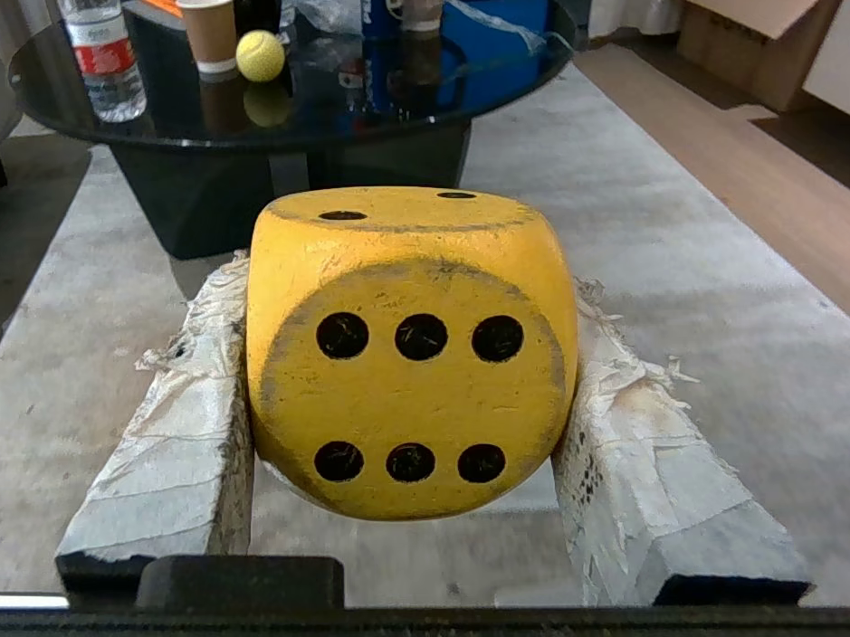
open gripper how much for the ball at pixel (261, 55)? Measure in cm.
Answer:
I'd put it at 6.7 cm.
